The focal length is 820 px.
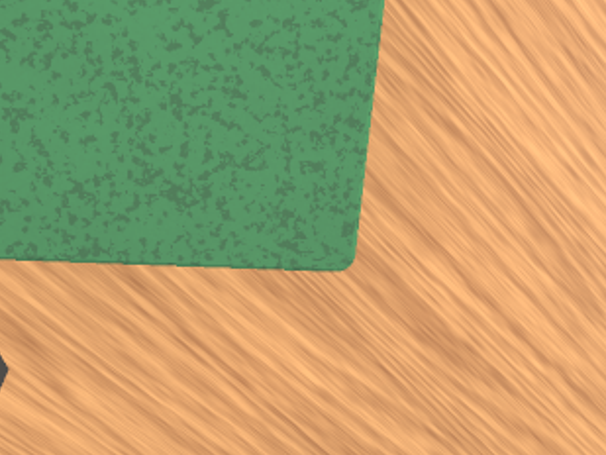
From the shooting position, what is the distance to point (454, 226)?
191mm

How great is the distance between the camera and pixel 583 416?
8.39 inches

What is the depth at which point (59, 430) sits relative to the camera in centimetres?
19.9

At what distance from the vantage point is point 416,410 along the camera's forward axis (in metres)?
0.207

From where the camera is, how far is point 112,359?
195 millimetres
